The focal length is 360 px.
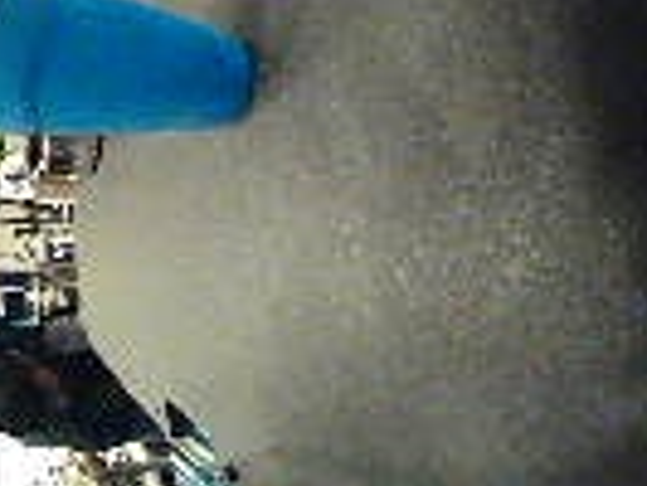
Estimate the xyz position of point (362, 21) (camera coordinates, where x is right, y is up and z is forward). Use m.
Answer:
(0.018, 0.087, 0.128)

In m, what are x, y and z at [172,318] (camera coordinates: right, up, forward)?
(-0.118, -0.069, 0.300)

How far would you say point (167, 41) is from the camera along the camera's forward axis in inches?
5.41

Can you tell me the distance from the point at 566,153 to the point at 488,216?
3.0 cm

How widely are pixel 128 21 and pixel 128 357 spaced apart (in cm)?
40.9

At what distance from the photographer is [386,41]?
12.2 centimetres

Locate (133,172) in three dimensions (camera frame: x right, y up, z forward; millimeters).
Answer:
(-201, 60, 357)

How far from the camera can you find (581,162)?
0.088m

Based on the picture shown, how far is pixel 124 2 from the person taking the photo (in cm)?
12.3

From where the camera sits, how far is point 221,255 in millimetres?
230

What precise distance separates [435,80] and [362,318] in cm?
9.5

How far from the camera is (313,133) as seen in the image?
15.8 centimetres

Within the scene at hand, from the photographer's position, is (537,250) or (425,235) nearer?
(537,250)

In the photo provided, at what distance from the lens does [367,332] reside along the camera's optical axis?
153mm

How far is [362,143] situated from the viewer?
0.140m

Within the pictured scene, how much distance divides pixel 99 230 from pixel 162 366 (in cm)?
27.9

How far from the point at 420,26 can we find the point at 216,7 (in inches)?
6.87

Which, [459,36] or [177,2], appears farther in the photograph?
[177,2]

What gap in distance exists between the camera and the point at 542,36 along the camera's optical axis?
0.085m

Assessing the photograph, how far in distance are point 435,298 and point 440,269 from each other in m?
0.010

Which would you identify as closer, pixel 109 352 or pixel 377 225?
pixel 377 225

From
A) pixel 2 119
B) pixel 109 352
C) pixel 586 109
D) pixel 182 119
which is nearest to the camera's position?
pixel 586 109

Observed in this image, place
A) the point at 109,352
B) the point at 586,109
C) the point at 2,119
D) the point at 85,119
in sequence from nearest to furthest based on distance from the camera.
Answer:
the point at 586,109 → the point at 2,119 → the point at 85,119 → the point at 109,352
